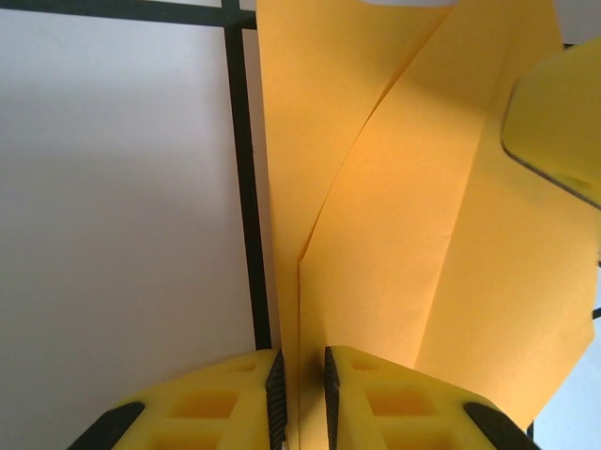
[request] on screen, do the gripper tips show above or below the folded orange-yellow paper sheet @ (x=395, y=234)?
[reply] below
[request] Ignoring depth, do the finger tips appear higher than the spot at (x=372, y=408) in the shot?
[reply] yes
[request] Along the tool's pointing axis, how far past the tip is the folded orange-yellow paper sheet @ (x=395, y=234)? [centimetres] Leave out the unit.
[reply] 1.9
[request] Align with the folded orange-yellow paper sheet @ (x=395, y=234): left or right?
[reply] right
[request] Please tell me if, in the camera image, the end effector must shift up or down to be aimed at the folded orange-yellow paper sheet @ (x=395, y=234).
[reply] up
